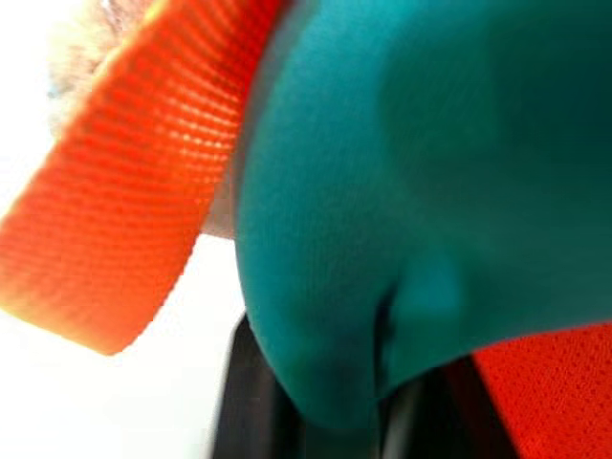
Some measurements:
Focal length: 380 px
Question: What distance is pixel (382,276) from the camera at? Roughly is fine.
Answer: The camera sees pixel (382,276) at a depth of 6 centimeters.

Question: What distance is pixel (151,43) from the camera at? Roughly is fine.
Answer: The camera sees pixel (151,43) at a depth of 5 centimeters.

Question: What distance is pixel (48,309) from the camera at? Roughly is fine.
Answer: The camera sees pixel (48,309) at a depth of 6 centimeters.

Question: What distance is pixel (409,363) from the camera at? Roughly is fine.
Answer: The camera sees pixel (409,363) at a depth of 6 centimeters.

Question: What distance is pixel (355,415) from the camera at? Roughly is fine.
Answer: The camera sees pixel (355,415) at a depth of 6 centimeters.

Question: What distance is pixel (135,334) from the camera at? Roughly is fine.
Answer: The camera sees pixel (135,334) at a depth of 7 centimeters.

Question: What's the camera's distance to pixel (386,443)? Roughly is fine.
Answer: As far as I can tell, pixel (386,443) is 6 centimeters from the camera.

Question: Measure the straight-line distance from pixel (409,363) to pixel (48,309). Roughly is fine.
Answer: The straight-line distance between pixel (409,363) and pixel (48,309) is 6 centimeters.

